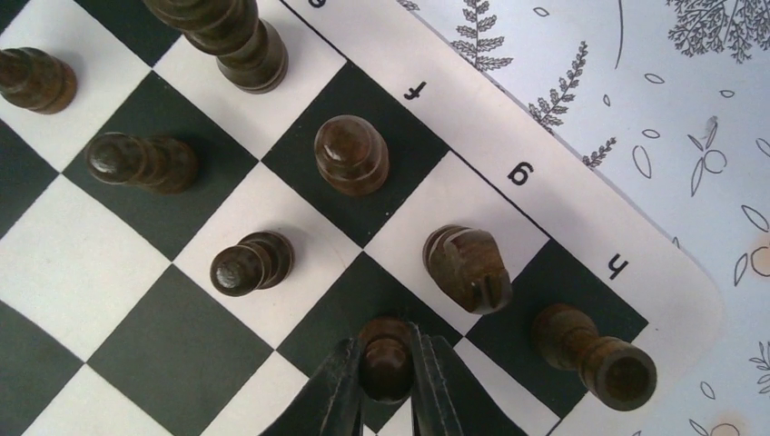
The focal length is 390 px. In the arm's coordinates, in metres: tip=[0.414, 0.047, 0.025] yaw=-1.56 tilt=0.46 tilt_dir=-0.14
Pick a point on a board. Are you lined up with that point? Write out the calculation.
Board: at (140, 354)
Going straight down, the gripper lands at: (394, 360)
Error right in the picture ≈ -0.069 m
Error up in the picture ≈ -0.002 m
Picture right, in the arm's axes = (cos(yaw), sin(yaw)) = (cos(-1.56), sin(-1.56)) = (0.011, -1.000)
Picture up, in the arm's axes = (-sin(yaw), cos(yaw)) = (1.000, 0.011)
Move = error right * picture right + error up * picture up = -0.069 * (0.011, -1.000) + (-0.002) * (1.000, 0.011) = (-0.003, 0.069) m
New position = tip + move = (0.414, 0.047) + (-0.003, 0.069) = (0.411, 0.116) m
Distance to move = sqrt((-0.003)^2 + 0.069^2) = 0.069 m
Lined up (within 0.02 m)? 0.069 >= 0.02, so no
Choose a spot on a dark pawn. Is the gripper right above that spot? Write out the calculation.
Dark pawn: at (38, 81)
Going straight down, the gripper lands at: (394, 360)
Error right in the picture ≈ -0.086 m
Error up in the picture ≈ 0.069 m
Picture right, in the arm's axes = (cos(yaw), sin(yaw)) = (cos(-1.56), sin(-1.56)) = (0.011, -1.000)
Picture up, in the arm's axes = (-sin(yaw), cos(yaw)) = (1.000, 0.011)
Move = error right * picture right + error up * picture up = -0.086 * (0.011, -1.000) + 0.069 * (1.000, 0.011) = (0.068, 0.087) m
New position = tip + move = (0.414, 0.047) + (0.068, 0.087) = (0.482, 0.134) m
Distance to move = sqrt(0.068^2 + 0.087^2) = 0.110 m
Lined up (within 0.02 m)? 0.110 >= 0.02, so no
